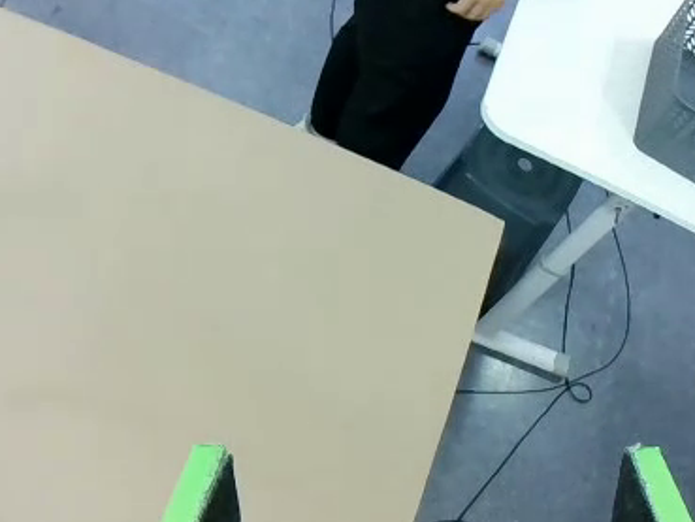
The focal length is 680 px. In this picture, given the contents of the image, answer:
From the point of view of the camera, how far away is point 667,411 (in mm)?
1742

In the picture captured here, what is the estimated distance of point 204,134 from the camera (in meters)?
0.804

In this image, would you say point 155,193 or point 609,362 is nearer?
point 155,193

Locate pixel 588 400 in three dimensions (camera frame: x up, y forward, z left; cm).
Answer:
(-37.4, 171.1, -63.6)

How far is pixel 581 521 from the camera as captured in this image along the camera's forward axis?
1.569 m

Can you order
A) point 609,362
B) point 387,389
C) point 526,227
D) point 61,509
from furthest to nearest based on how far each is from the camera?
point 609,362 → point 526,227 → point 387,389 → point 61,509

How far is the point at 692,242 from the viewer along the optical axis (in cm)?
200.5

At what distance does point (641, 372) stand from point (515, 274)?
1.834 feet

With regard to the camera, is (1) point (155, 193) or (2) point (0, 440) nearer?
(2) point (0, 440)

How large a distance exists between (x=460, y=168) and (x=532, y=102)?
0.560 m

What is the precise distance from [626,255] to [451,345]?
138.4cm

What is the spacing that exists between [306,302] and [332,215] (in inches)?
4.43

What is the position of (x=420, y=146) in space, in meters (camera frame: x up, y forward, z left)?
(0.332, 1.945, -0.209)

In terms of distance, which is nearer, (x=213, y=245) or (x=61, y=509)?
(x=61, y=509)

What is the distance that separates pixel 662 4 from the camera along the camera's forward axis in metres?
1.108

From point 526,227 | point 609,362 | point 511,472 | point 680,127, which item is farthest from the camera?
point 609,362

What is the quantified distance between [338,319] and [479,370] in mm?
1035

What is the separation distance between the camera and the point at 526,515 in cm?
155.6

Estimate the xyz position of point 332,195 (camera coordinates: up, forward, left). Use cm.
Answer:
(7.7, 80.2, 1.8)

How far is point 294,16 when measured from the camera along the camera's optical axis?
2.076 metres

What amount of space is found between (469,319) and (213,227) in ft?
1.013

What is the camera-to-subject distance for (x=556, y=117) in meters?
0.932

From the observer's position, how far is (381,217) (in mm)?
802
